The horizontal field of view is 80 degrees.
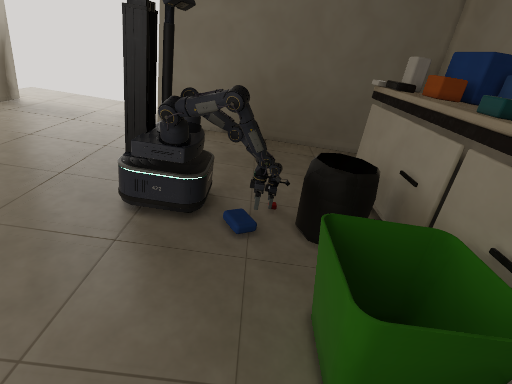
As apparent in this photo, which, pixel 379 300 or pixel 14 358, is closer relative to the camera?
pixel 14 358

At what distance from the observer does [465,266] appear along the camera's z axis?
3.181 feet

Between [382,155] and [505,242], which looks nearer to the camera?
[505,242]

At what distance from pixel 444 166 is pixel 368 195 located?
339mm

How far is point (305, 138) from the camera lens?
3381 mm

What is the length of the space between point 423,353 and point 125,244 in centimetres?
118.5

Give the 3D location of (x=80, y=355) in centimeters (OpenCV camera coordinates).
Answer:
(-50.6, 47.2, 87.9)

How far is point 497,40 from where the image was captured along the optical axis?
2.36 m

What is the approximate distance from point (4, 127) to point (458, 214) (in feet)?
10.38

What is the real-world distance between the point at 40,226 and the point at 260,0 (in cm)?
264.0

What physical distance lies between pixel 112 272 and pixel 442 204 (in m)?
1.44

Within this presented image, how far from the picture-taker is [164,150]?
4.854 ft

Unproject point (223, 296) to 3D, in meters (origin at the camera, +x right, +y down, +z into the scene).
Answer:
(-0.125, 0.402, 1.171)

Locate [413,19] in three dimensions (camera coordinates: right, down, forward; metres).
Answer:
(1.492, -1.634, 2.884)

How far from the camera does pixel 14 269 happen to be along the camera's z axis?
1.13 metres

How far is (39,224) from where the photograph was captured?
1.40 metres

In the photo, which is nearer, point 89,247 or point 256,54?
point 89,247

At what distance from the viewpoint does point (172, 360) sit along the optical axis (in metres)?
0.91

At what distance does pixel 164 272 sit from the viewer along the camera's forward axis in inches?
48.84

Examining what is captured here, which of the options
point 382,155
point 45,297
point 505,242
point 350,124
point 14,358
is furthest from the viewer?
point 350,124

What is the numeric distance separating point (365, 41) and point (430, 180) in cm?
217.0

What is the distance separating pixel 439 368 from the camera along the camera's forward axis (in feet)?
2.30

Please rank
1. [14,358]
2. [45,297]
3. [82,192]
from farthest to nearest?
[82,192] → [45,297] → [14,358]
